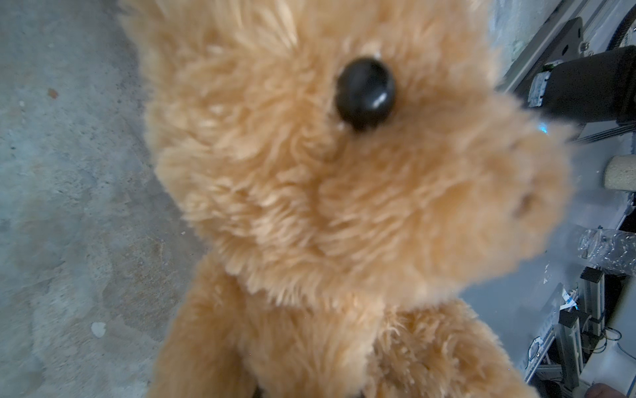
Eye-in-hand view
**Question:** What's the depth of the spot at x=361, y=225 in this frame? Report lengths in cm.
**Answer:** 5.0

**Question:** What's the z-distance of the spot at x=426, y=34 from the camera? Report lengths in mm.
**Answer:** 52

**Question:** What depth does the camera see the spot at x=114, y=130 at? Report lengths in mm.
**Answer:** 116

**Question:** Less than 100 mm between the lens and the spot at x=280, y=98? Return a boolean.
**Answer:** true

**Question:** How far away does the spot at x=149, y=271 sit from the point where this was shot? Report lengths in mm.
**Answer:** 136

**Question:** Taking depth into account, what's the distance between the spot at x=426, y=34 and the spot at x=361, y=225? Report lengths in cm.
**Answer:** 4.5

